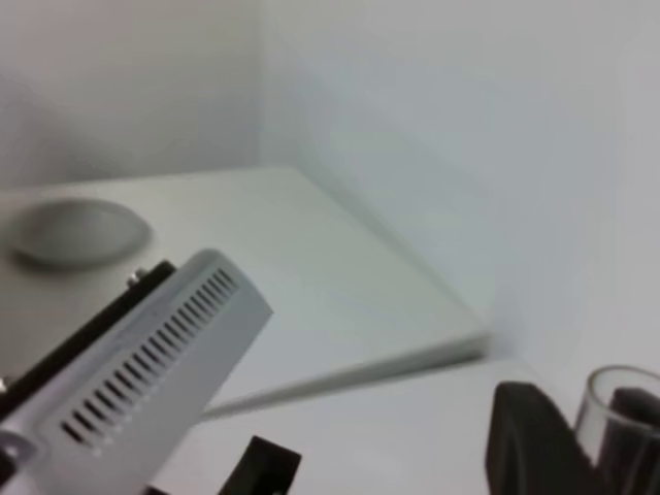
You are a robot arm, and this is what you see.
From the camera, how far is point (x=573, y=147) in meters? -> 0.525
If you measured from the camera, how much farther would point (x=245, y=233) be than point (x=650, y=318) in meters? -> 0.314
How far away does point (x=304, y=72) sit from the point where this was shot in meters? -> 0.894
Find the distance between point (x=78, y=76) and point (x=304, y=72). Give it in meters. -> 0.331
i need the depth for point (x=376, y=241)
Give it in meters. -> 0.808
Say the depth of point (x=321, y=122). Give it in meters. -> 0.877
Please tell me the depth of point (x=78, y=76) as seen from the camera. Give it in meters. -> 0.922
